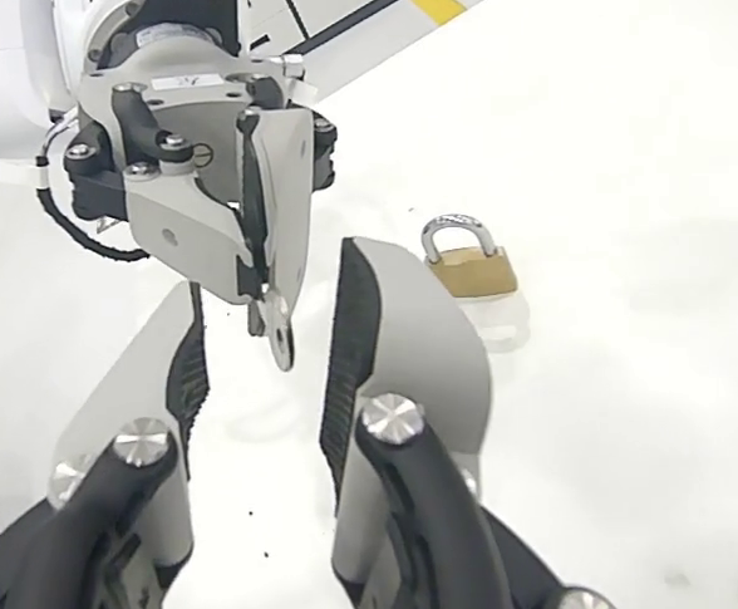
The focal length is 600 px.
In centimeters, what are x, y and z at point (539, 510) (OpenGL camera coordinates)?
(7.5, -9.0, -28.5)

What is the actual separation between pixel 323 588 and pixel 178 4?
271 millimetres

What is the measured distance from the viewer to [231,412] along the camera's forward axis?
390mm

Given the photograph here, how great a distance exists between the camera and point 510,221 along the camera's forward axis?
1.295ft

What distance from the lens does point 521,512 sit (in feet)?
0.942

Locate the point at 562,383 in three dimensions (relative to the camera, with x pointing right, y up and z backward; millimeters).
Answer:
(95, -38, -317)

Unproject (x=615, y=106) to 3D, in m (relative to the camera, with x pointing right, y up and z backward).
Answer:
(0.159, 0.128, -0.418)

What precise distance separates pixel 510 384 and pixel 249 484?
0.155m

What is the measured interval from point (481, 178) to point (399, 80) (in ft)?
0.548

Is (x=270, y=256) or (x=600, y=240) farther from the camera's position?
(x=600, y=240)

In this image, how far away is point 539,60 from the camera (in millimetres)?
479

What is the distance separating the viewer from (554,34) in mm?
492

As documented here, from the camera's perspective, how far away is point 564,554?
0.888 ft

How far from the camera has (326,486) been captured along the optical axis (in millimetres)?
331

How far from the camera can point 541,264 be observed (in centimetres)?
36.6

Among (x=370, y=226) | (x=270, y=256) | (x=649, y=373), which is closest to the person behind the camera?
(x=270, y=256)

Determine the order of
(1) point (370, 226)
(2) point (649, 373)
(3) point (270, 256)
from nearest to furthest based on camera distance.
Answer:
(3) point (270, 256)
(2) point (649, 373)
(1) point (370, 226)

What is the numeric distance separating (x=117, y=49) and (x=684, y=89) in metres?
0.342

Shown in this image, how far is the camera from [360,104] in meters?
0.544

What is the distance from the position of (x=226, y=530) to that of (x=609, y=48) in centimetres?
41.2

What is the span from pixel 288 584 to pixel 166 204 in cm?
22.3
